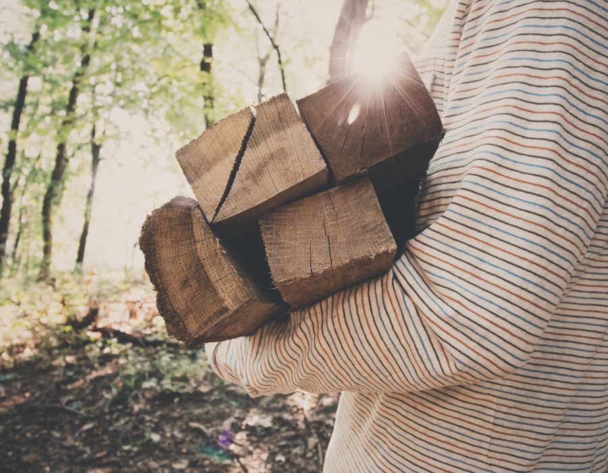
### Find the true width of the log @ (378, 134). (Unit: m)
Close to 0.108 meters.

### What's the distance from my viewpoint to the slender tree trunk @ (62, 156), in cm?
The depth is 446.9 centimeters.

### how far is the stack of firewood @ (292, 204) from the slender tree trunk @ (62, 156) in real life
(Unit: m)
Approximately 4.849 meters.

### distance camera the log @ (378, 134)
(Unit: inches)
Looks like 15.0 inches.

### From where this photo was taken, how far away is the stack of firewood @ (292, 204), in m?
The stack of firewood @ (292, 204) sits about 0.397 meters away.

